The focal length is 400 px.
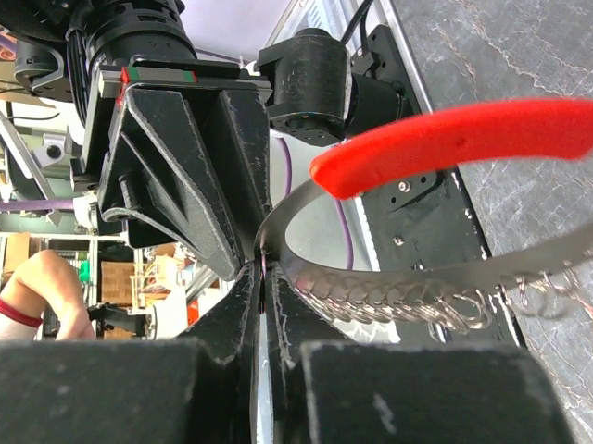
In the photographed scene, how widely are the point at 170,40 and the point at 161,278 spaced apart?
9.832 feet

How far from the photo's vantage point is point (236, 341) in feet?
0.25

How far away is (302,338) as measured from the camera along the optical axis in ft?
0.26

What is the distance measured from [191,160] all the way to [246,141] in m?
0.03

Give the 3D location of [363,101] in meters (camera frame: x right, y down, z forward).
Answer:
(0.061, -0.110, 0.370)

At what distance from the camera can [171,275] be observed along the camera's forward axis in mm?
2874

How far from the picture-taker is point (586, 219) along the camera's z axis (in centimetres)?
26.9

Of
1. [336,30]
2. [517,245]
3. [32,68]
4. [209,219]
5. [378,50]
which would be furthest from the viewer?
[336,30]

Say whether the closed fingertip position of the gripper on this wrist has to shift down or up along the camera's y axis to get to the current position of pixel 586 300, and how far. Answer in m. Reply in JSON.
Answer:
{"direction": "down", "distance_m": 0.033}

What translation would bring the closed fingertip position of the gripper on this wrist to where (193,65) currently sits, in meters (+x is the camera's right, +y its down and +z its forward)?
(-0.032, -0.085, 0.022)

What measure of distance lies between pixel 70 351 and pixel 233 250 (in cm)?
11.0

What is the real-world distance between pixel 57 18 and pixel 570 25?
12.63 inches

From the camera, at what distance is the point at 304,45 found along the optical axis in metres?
0.33

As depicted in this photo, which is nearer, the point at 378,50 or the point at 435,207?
the point at 435,207

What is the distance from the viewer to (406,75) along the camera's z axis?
405mm

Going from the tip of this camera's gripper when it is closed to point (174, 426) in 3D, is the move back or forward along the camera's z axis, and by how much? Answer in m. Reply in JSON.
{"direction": "back", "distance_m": 0.118}

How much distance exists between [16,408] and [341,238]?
1.513ft

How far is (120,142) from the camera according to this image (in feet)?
0.56

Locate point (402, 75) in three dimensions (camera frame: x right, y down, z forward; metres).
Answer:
(0.105, -0.146, 0.405)

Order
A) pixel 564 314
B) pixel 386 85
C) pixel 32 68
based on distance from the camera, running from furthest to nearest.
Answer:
1. pixel 386 85
2. pixel 564 314
3. pixel 32 68

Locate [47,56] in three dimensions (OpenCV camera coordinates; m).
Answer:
(-0.151, -0.100, 0.231)

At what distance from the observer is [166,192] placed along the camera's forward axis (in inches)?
6.66

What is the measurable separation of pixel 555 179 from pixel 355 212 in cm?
21.0

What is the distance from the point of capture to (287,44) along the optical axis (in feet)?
1.08

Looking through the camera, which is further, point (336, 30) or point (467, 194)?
point (336, 30)

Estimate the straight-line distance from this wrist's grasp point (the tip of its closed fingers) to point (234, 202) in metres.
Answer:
0.03
